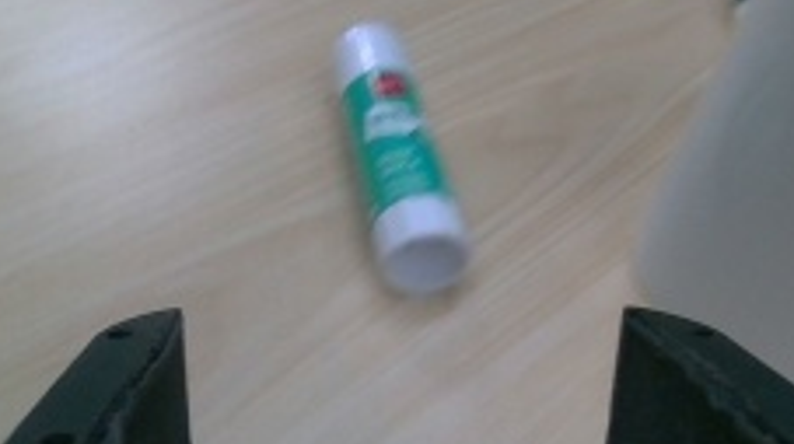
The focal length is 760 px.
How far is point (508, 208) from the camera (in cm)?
24.3
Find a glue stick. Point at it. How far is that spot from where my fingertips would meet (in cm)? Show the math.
Where the fingertips would meet: at (393, 365), depth ≈ 11.4 cm
Glue stick: at (417, 232), depth ≈ 20.2 cm
Ahead = object depth − fingertip depth = 20.2 − 11.4 = 8.8 cm
Right of the fingertips ≈ 1.4 cm
Down from the fingertips ≈ -3.0 cm
Distance = √(ahead² + right² + down²) = √(8.8² + 1.4² + (-3.0)²) = 9.4 cm
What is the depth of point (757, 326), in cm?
19.7
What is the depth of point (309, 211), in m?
0.236
